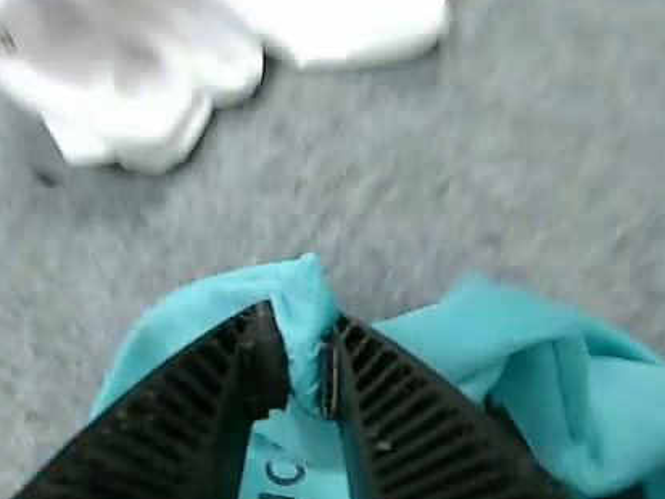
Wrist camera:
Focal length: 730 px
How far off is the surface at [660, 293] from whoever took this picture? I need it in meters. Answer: 0.267 meters
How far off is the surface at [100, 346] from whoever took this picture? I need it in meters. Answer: 0.244 meters
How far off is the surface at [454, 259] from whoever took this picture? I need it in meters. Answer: 0.260 meters
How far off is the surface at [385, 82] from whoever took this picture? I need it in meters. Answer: 0.267 meters
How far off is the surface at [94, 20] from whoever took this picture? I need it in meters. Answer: 0.223 meters
